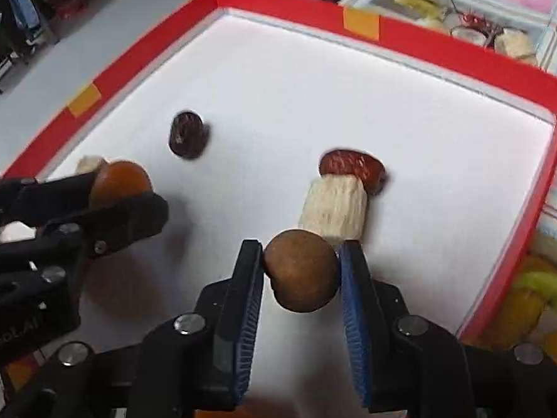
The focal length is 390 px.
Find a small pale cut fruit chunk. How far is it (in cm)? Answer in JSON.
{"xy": [335, 205], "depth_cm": 14.2}
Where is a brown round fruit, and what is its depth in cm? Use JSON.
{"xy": [300, 262], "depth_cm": 10.9}
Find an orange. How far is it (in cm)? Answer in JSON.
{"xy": [119, 179], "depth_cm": 14.9}
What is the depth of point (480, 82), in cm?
18.3
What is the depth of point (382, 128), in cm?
18.8
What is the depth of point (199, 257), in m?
0.166
